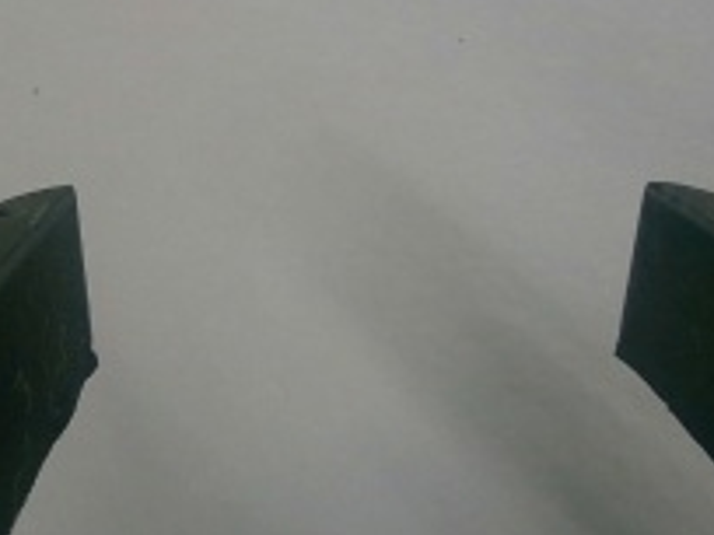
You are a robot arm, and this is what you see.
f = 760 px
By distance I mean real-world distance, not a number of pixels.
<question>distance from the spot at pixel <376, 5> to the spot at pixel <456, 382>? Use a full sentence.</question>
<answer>The spot at pixel <456, 382> lies at a distance from the spot at pixel <376, 5> of about 9.4 centimetres.</answer>
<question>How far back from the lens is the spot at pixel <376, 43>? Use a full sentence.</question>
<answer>The depth of the spot at pixel <376, 43> is 17.8 centimetres.</answer>
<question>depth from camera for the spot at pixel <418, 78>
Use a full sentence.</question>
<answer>From the lens, the spot at pixel <418, 78> is about 17.2 centimetres away.</answer>
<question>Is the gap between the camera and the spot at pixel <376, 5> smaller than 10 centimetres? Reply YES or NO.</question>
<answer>NO</answer>
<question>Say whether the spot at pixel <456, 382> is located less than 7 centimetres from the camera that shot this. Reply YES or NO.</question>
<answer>NO</answer>
